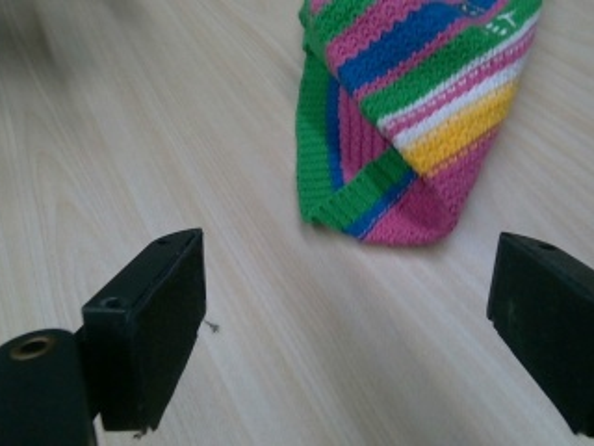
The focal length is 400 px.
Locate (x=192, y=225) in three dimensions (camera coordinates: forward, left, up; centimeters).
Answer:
(21.1, 5.4, -0.1)

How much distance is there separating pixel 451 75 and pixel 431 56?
1.3cm

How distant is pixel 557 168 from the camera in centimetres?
18.9

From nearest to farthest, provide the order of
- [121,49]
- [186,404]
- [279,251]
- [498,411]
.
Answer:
[498,411] → [186,404] → [279,251] → [121,49]

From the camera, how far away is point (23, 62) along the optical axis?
0.968ft

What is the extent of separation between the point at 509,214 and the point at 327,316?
0.096 meters

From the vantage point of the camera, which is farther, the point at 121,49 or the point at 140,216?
the point at 121,49

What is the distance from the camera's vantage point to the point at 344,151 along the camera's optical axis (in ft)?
0.693

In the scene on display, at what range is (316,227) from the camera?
0.652 feet

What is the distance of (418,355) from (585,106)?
154 millimetres

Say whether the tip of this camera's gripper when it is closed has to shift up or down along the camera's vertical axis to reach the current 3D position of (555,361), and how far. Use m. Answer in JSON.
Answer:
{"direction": "down", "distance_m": 0.019}

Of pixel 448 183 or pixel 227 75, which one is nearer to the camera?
pixel 448 183

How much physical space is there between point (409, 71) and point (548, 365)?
14.2 cm

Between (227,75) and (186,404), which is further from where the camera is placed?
(227,75)

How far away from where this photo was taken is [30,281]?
0.215 meters

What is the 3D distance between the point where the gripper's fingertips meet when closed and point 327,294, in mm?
76

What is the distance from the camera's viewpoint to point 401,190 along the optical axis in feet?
0.622

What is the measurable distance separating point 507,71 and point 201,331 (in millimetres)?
184

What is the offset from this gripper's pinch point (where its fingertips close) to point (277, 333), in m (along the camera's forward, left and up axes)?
(0.068, 0.020, -0.043)

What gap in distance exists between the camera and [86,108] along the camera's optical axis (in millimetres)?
263

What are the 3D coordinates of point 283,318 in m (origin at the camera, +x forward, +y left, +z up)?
(0.182, 0.006, -0.043)

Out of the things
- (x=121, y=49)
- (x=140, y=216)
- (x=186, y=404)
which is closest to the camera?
(x=186, y=404)

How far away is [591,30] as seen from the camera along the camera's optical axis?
0.721 ft

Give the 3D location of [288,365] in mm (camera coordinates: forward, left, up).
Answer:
(173, 3, -61)

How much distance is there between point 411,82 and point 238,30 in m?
0.142

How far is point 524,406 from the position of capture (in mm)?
151

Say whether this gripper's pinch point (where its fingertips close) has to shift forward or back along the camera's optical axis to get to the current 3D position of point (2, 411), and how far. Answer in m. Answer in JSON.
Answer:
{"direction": "back", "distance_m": 0.062}
